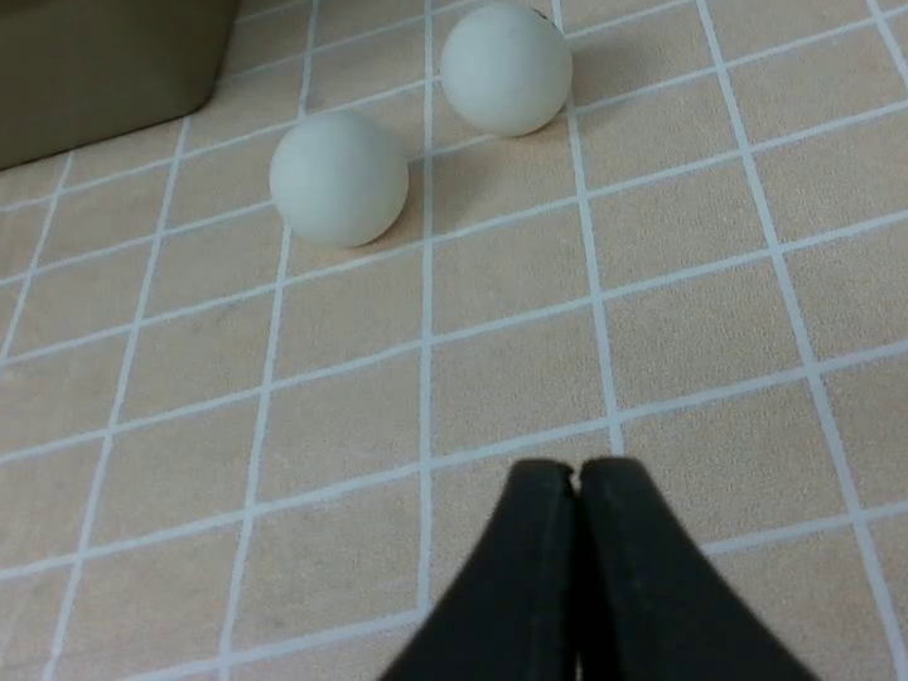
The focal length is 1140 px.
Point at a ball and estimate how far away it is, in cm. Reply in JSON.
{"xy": [338, 168], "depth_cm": 31.8}
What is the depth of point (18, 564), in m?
0.30
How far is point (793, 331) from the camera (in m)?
0.27
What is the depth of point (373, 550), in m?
0.27
